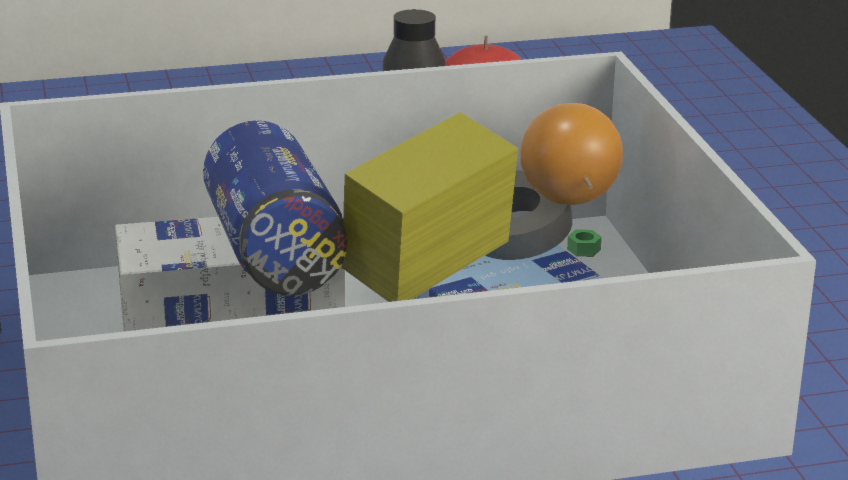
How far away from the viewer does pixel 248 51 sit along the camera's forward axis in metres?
1.616

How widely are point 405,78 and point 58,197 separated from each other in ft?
0.758

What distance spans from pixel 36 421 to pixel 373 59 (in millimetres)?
691

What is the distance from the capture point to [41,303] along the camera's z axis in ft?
3.669

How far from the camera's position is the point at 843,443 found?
0.995 m

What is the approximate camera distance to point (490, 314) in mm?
896

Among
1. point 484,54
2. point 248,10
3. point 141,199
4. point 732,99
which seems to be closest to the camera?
point 141,199

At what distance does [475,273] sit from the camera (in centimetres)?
109.5

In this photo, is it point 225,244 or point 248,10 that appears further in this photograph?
point 248,10

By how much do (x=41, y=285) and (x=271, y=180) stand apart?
25.0cm

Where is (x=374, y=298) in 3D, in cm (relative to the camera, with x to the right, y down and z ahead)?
(-3.1, 3.7, 112.9)

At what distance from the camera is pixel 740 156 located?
133.1 centimetres

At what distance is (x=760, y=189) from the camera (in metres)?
1.281

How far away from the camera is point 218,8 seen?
1.591 meters

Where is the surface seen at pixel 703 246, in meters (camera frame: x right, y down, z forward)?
(0.165, 0.004, 1.064)

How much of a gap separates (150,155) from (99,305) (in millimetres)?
99

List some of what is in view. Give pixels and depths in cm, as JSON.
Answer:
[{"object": "jar", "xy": [274, 208], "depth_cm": 93.5}]

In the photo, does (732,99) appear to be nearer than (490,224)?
No
